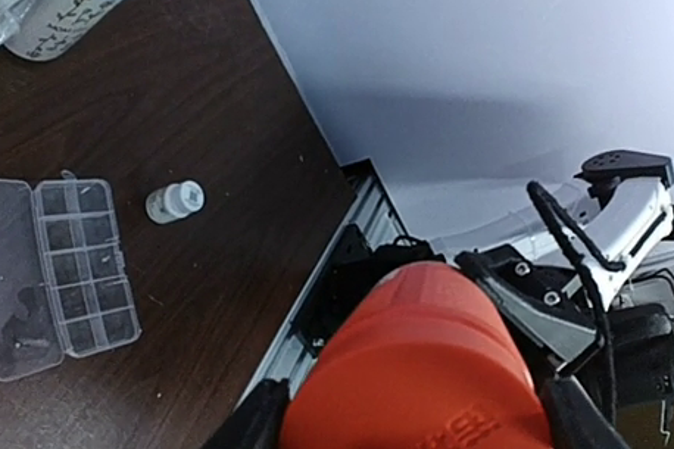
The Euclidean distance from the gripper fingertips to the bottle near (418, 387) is 2cm.
